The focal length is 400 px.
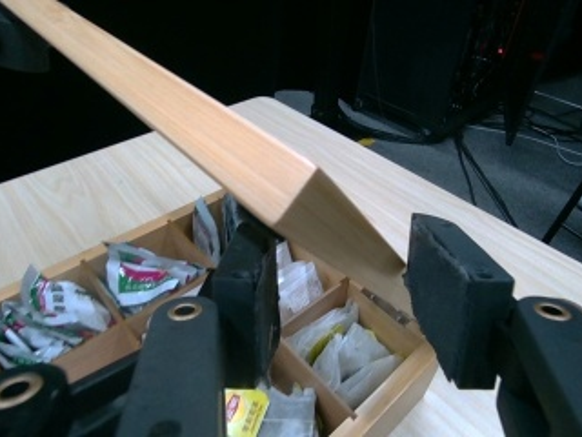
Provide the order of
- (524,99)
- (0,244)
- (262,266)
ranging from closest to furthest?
1. (262,266)
2. (0,244)
3. (524,99)

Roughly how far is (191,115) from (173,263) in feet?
0.77

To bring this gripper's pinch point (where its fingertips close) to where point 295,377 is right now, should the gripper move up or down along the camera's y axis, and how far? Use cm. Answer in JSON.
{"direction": "down", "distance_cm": 9.4}

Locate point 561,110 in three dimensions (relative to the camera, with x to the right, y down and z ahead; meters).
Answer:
(1.423, -0.570, 2.001)

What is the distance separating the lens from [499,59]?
1879 mm

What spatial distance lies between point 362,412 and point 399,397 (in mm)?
24

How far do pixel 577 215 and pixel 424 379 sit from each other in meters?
1.53

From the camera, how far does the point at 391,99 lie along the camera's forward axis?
5.802 feet

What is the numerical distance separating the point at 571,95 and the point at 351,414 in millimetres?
2345

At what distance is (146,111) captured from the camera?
0.08 m

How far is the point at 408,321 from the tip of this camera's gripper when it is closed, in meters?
0.17

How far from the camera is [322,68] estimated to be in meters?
1.57

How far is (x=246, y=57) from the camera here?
129.7 centimetres

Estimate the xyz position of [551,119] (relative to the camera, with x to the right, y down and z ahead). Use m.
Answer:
(1.363, -0.517, 1.988)

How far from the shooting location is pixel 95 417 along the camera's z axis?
0.06m

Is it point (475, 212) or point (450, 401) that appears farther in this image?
point (475, 212)

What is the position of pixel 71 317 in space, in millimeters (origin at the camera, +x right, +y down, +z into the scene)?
(-143, 65, 265)

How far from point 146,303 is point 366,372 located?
16.0cm

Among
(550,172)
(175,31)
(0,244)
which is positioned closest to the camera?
(0,244)

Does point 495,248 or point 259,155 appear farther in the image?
point 495,248

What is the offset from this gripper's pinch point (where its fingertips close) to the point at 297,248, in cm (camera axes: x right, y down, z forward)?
(-0.8, 1.8, 21.1)

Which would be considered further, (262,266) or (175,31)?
(175,31)

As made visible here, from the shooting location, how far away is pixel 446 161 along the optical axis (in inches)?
66.87

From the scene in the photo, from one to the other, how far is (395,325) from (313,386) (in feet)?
0.23

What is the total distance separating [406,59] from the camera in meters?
1.62

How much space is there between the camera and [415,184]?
0.50 metres

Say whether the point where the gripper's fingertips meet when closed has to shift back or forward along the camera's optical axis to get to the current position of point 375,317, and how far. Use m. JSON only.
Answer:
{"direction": "forward", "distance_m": 0.165}
